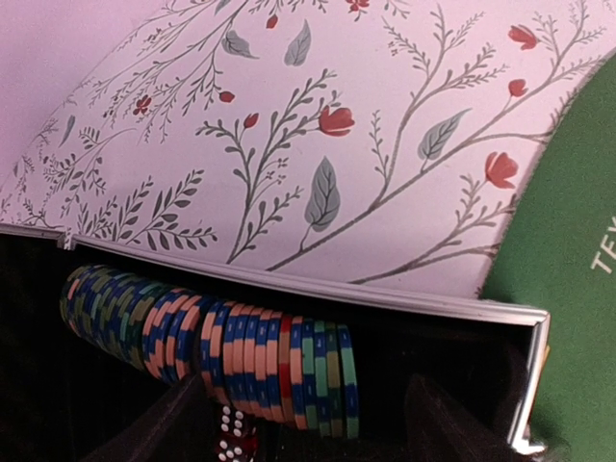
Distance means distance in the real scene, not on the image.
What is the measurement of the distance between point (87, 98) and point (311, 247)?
218mm

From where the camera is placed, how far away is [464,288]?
11.5 centimetres

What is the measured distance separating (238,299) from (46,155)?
24.0 cm

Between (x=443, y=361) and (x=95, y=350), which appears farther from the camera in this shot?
(x=95, y=350)

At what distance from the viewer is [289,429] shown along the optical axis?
11.5cm

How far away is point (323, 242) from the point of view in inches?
5.29

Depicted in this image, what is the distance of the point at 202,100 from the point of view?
165mm

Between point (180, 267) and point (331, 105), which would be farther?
point (331, 105)

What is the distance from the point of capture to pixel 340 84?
0.14 m

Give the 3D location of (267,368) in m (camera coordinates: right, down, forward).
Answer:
(-0.011, 0.041, 0.090)

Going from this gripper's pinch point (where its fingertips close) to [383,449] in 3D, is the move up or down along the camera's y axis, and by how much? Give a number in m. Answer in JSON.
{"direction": "down", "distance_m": 0.034}

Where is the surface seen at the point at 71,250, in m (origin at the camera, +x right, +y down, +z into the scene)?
(-0.118, 0.012, 0.137)

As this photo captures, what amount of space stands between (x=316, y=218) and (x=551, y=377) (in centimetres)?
12.0

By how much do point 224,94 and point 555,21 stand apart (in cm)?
18.2

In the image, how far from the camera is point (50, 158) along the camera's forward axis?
0.21 m

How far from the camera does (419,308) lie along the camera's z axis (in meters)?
0.09

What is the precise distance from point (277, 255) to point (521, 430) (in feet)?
0.38

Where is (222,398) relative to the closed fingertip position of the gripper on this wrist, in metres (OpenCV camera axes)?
(-0.027, 0.005, 0.002)

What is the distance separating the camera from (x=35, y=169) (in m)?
0.22

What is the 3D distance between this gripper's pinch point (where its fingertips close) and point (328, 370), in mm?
15

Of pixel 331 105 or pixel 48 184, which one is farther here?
pixel 48 184

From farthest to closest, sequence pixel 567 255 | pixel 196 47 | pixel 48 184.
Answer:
pixel 48 184 → pixel 196 47 → pixel 567 255

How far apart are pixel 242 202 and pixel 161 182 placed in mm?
54

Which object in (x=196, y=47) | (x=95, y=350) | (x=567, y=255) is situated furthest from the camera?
(x=196, y=47)

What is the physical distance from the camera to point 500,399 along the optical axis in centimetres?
7.5

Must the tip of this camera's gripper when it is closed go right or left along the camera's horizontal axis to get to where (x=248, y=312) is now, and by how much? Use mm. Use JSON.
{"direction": "left", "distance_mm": 18}

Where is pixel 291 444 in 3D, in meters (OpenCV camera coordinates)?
(-0.006, 0.089, 0.114)
